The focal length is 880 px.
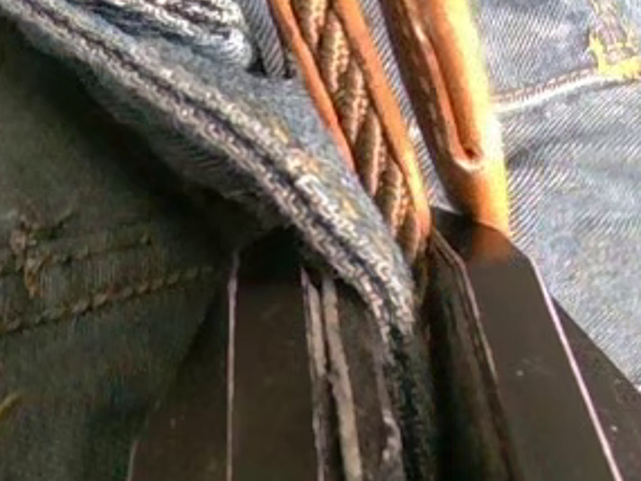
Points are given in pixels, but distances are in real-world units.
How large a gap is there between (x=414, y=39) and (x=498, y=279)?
0.026m

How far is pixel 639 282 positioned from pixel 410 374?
66 mm

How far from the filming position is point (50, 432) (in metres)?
0.094

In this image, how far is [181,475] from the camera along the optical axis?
0.060 metres

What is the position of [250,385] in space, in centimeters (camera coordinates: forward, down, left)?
(6.5, 1.1, 0.5)

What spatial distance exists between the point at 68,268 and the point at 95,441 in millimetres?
20

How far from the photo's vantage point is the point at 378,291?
0.074 meters

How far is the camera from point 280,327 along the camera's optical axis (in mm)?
69

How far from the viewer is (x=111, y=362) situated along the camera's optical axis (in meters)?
0.099

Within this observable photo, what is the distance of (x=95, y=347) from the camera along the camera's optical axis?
9.9 cm

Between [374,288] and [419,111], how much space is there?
2.2cm

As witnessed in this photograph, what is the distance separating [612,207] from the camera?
13.0cm

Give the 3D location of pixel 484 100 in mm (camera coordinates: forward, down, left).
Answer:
(85, -14, -16)

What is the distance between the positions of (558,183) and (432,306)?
60mm

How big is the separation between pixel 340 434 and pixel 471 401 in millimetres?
10

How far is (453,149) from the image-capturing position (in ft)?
0.279

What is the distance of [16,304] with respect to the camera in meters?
0.097

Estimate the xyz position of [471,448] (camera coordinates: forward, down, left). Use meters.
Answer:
(0.066, 0.015, -0.011)
